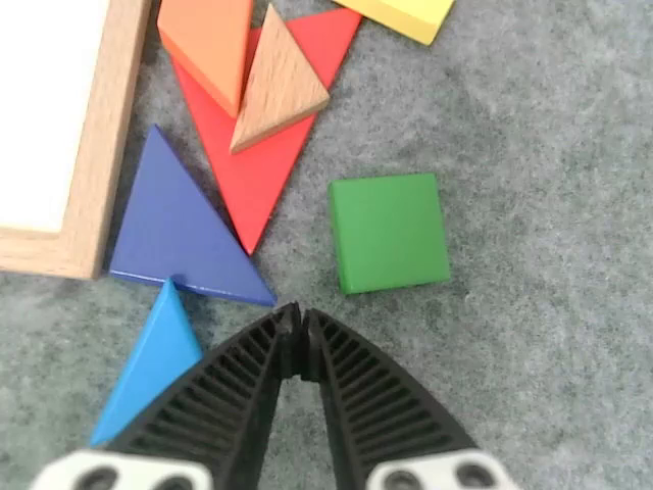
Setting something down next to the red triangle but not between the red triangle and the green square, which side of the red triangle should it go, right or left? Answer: Left.
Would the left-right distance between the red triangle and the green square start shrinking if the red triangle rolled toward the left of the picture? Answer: No.
